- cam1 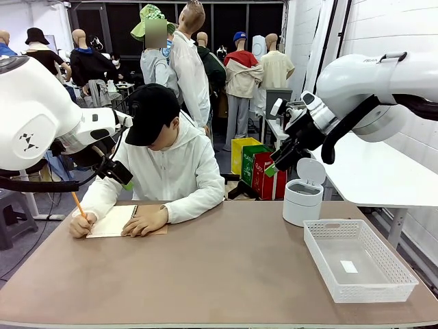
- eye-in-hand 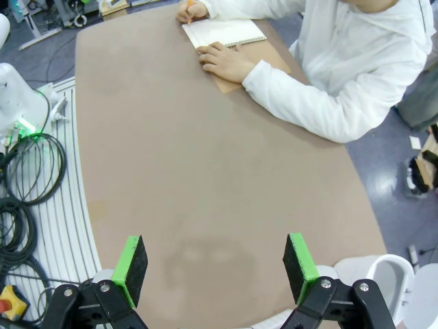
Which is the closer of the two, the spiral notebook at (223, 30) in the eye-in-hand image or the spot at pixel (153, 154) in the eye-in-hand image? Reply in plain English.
The spot at pixel (153, 154) in the eye-in-hand image sits closer.
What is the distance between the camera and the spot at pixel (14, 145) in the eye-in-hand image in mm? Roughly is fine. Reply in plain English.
The camera is 579 mm from the spot at pixel (14, 145) in the eye-in-hand image.
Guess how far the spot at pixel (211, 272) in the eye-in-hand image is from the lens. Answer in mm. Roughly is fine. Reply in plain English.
Looks like 440 mm.
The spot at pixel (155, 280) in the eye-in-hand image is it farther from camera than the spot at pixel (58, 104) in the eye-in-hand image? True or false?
false
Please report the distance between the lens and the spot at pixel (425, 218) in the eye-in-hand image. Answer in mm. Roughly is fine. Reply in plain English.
The spot at pixel (425, 218) in the eye-in-hand image sits about 1486 mm away.
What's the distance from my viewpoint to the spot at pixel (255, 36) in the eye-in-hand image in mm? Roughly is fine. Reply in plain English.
642 mm, roughly.
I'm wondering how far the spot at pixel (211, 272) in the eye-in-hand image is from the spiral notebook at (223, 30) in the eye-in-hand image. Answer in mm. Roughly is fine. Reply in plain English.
Around 628 mm.
